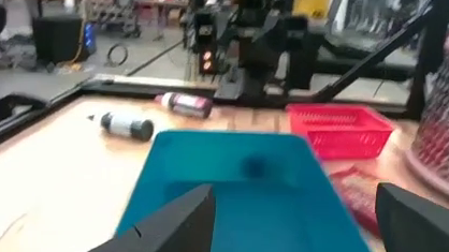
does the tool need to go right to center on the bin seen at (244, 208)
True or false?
False.

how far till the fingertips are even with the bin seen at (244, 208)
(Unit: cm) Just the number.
25.4

